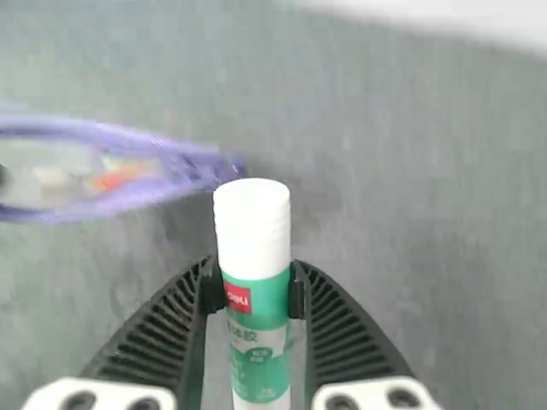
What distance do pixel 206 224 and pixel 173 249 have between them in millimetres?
39

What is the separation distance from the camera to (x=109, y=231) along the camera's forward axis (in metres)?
0.364

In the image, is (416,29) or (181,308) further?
(416,29)

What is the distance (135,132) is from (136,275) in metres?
0.161

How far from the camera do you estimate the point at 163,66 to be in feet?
1.509

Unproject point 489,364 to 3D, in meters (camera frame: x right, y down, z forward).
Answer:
(0.170, 0.130, 0.316)

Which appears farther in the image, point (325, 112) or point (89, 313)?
point (325, 112)

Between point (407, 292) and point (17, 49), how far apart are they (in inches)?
20.74

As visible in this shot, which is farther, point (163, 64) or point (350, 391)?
point (163, 64)

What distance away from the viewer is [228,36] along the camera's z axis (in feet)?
1.587

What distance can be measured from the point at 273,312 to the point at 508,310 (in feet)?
0.983

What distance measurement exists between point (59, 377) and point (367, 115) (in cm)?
38.4

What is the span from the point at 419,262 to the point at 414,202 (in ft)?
0.208

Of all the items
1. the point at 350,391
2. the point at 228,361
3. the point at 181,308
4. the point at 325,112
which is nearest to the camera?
the point at 350,391

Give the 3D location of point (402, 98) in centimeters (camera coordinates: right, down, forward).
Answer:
(13.9, -12.3, 44.4)

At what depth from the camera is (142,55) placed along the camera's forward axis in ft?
1.530

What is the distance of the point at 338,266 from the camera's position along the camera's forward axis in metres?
0.352

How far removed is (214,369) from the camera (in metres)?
0.309

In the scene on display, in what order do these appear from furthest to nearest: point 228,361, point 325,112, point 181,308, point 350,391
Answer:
point 325,112 → point 228,361 → point 181,308 → point 350,391

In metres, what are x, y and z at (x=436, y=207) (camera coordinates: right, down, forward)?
(0.153, 0.002, 0.382)

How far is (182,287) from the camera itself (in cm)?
11.1

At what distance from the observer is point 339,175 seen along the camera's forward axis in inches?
15.63

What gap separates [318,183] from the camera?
393mm
